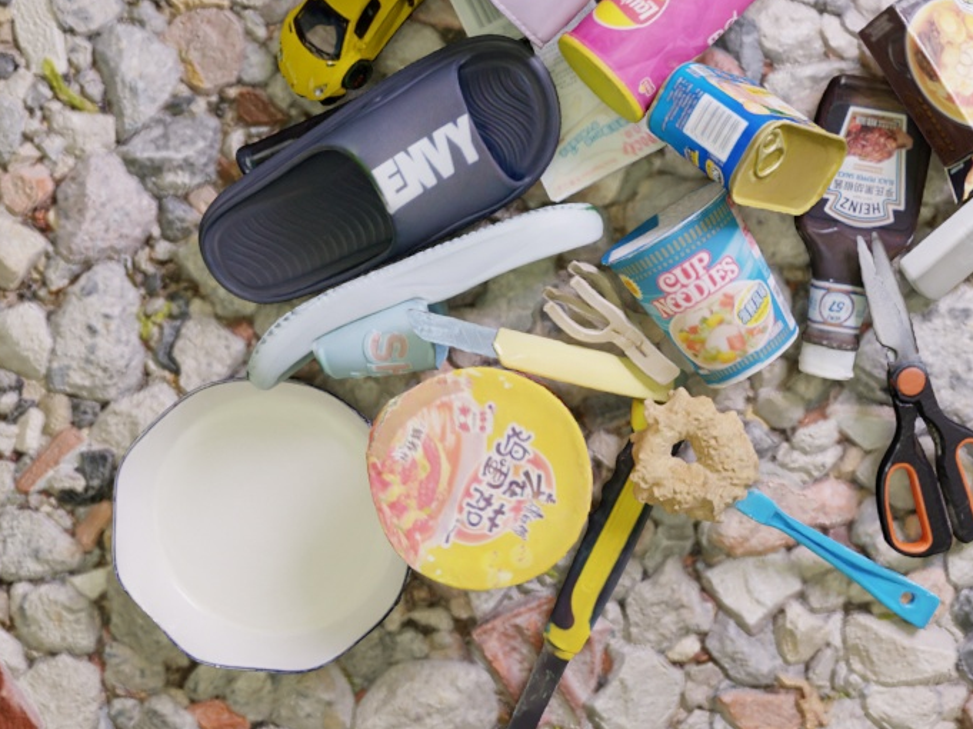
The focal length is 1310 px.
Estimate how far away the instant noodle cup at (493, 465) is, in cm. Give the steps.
Opposite edges: (368, 478), (592, 478)
Physical size across the view ~ 14.5 cm
Apparent size = 592 - 368 = 224 px
Distance from the camera = focal length * physical size / apparent size = 1310 * 14.5 / 224 = 84.8 cm
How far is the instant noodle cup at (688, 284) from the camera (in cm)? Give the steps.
Opposite edges: (654, 214), (752, 375)
Physical size across the view ~ 12.1 cm
Apparent size = sqrt((752 - 654)**2 + (375 - 214)**2) = 188 px
Distance from the camera = focal length * physical size / apparent size = 1310 * 12.1 / 188 = 84.3 cm
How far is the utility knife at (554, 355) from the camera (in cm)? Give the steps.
Opposite edges: (411, 325), (666, 387)
Physical size across the view ~ 16.6 cm
Apparent size = sqrt((666 - 411)**2 + (387 - 325)**2) = 262 px
Distance from the camera = focal length * physical size / apparent size = 1310 * 16.6 / 262 = 83.0 cm
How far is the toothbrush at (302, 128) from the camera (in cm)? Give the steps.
Opposite edges: (234, 160), (524, 41)
Physical size across the view ~ 20.5 cm
Apparent size = sqrt((524 - 234)**2 + (160 - 41)**2) = 313 px
Distance from the camera = focal length * physical size / apparent size = 1310 * 20.5 / 313 = 85.8 cm
